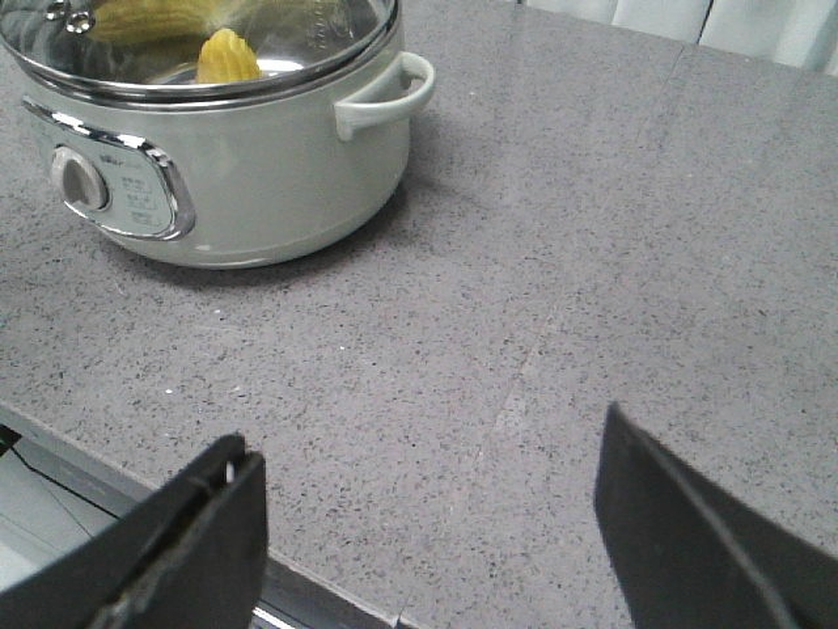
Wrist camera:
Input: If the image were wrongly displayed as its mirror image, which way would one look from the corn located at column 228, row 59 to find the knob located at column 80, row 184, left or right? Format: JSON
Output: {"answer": "right"}
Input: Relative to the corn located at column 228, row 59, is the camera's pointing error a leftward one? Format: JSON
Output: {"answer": "no"}
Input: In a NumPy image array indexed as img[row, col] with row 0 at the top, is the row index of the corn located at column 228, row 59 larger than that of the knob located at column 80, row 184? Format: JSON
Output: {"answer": "no"}
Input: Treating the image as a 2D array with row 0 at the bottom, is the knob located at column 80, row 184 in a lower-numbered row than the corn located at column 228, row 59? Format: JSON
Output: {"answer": "yes"}
